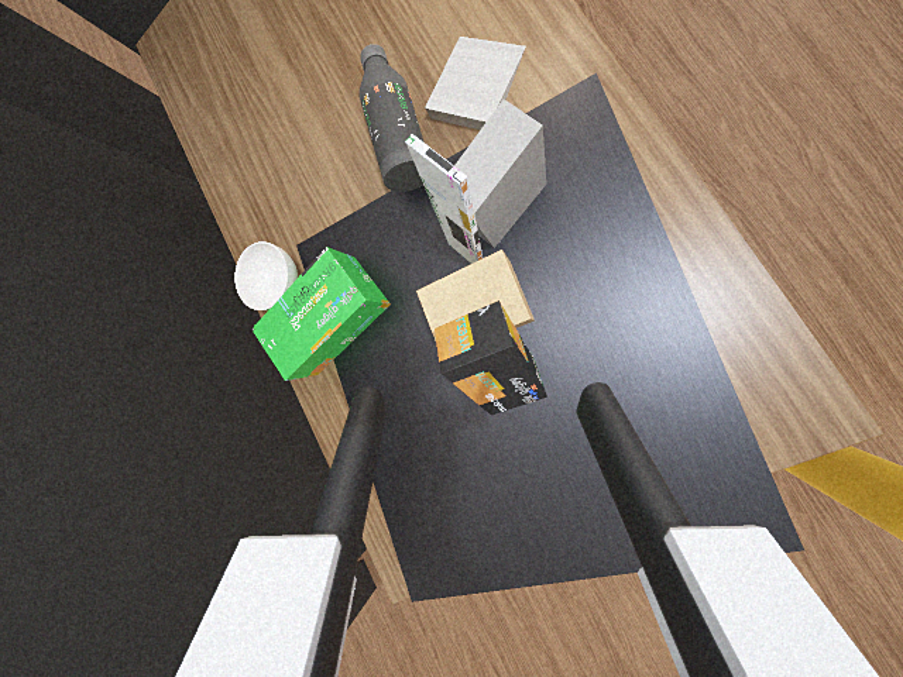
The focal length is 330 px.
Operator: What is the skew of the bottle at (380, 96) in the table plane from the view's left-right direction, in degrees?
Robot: 73°
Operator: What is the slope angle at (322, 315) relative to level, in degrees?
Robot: 0°
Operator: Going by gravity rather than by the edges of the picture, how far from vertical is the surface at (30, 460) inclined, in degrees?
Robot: 0°
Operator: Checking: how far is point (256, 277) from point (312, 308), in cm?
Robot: 14 centimetres
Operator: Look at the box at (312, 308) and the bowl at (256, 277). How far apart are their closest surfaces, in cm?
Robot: 1 centimetre
